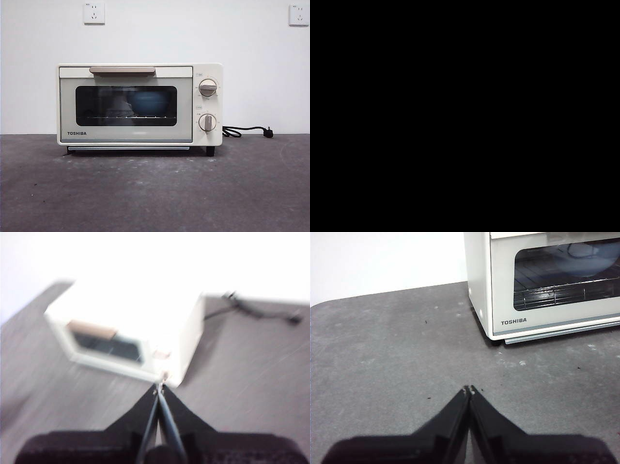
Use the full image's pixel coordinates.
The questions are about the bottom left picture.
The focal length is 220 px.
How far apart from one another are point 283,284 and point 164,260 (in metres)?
0.428

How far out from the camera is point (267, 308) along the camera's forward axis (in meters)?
0.771

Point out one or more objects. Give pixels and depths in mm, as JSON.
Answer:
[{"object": "oven", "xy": [130, 336], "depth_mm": 493}, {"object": "handle", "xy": [91, 330], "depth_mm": 494}]

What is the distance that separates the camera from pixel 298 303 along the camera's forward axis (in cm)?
77.0

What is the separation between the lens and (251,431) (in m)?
0.487

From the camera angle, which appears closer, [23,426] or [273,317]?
[23,426]

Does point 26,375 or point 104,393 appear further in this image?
point 26,375

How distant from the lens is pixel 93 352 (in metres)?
0.618

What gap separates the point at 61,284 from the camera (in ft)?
3.497

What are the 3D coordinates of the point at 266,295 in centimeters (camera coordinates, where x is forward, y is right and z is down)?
(80.1, 39.3, -18.8)

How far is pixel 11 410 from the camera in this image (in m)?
0.594

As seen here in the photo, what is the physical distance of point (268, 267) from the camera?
28.52 inches

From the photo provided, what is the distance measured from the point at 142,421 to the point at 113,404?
0.516 meters

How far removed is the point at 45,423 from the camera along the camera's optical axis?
55.5 centimetres

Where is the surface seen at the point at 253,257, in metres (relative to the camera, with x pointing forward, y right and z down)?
(0.717, 0.307, -0.294)

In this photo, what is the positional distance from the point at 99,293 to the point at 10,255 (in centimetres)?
79.2

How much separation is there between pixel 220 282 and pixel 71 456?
854 mm
